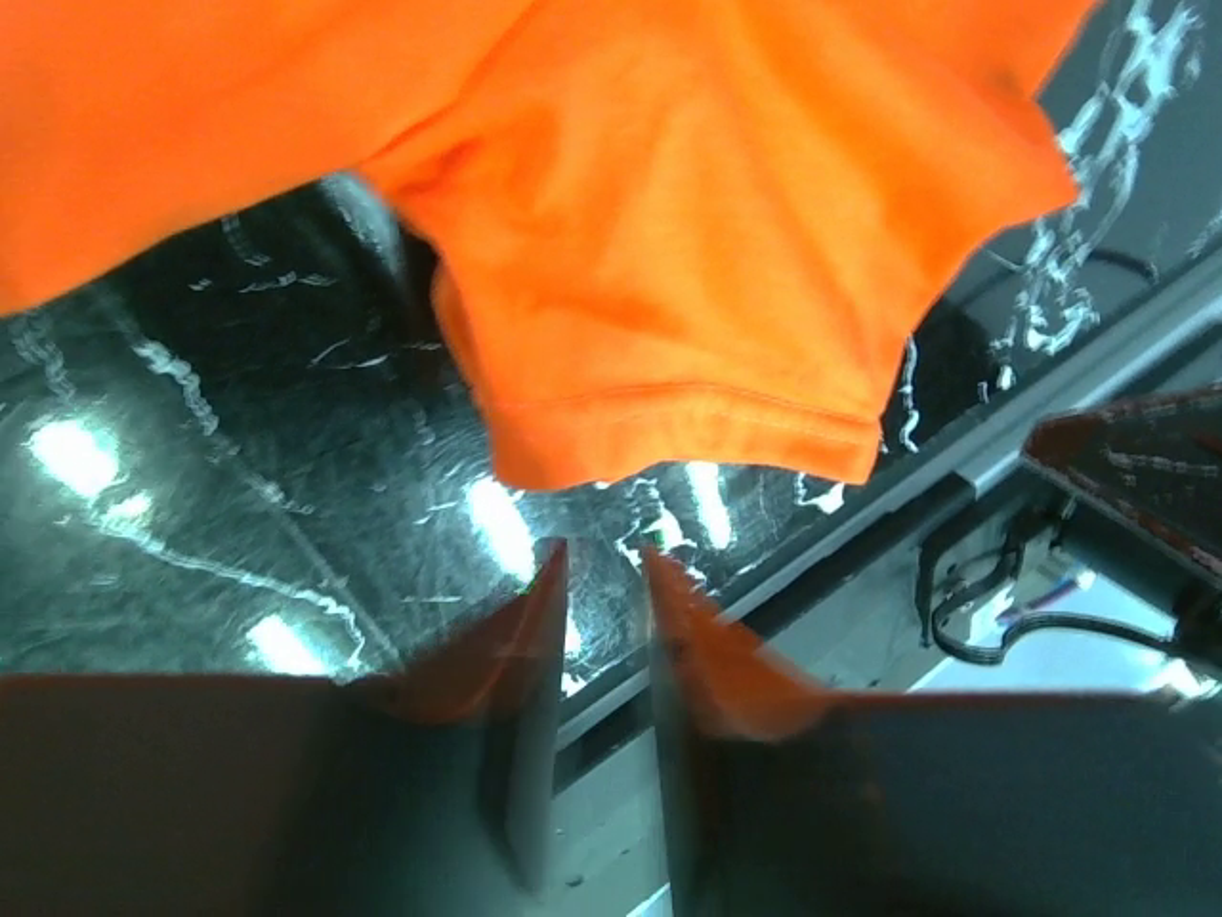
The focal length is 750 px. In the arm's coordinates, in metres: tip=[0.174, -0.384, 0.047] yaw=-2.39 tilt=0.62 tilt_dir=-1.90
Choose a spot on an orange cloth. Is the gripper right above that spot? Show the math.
Orange cloth: at (697, 211)
Where the gripper would land: (524, 474)
Error right in the picture ≈ 0.036 m
Error up in the picture ≈ 0.058 m
Picture right, in the arm's axes = (cos(yaw), sin(yaw)) = (cos(-2.39), sin(-2.39)) = (-0.731, -0.683)
Picture up, in the arm's axes = (-sin(yaw), cos(yaw)) = (0.683, -0.731)
Move = error right · picture right + error up · picture up = 0.036 · (-0.731, -0.683) + 0.058 · (0.683, -0.731) = (0.013, -0.067) m
New position = tip + move = (0.174, -0.384) + (0.013, -0.067) = (0.187, -0.451) m
Distance to move = √(0.013² + (-0.067)²) = 0.068 m
Lined up (within 0.02 m)? 0.068 ≥ 0.02, so no
